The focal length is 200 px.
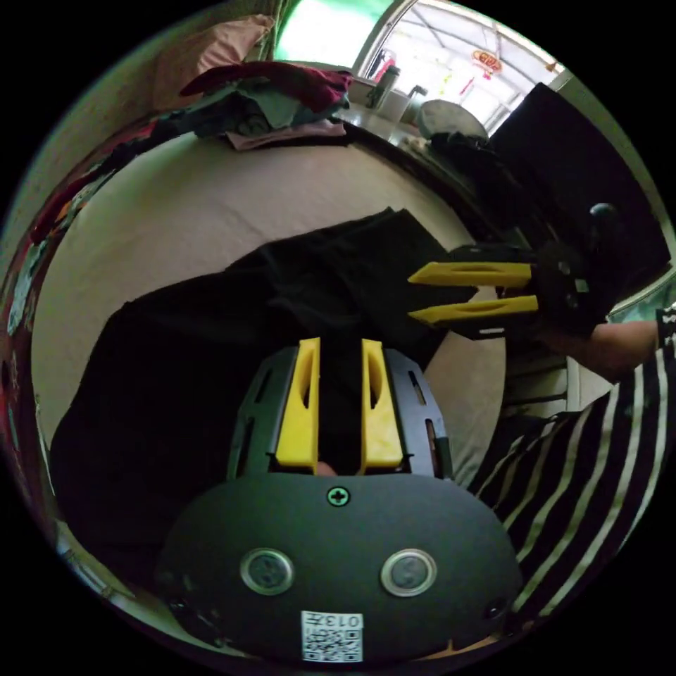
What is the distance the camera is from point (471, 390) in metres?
0.283

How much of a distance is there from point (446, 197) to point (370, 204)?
1.000ft

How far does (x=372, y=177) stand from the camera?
14.71 inches

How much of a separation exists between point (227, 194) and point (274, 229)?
0.434 ft

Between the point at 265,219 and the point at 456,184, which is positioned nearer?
the point at 265,219

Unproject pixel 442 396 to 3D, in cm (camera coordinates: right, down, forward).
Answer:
(14.6, 7.7, 26.1)

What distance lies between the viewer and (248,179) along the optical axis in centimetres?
27.0

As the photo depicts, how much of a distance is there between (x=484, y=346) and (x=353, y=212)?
0.350m

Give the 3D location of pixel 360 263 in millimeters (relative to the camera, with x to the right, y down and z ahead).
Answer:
(25, -113, 266)

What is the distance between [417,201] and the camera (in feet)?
1.307

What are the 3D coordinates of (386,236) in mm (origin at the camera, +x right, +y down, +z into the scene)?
(73, -178, 298)

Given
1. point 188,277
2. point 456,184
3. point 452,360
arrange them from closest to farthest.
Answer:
1. point 188,277
2. point 452,360
3. point 456,184

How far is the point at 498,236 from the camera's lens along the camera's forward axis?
420mm

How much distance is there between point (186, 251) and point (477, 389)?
50.2cm

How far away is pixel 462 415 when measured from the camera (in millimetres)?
265

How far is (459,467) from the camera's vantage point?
0.241 metres

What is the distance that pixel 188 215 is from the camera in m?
0.220

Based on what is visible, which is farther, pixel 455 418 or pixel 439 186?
pixel 439 186

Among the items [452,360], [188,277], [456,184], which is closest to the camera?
[188,277]

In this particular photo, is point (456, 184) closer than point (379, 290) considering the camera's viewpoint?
No

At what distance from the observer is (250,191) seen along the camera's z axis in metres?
0.264

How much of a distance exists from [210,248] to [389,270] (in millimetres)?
260

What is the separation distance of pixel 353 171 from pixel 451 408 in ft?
1.738
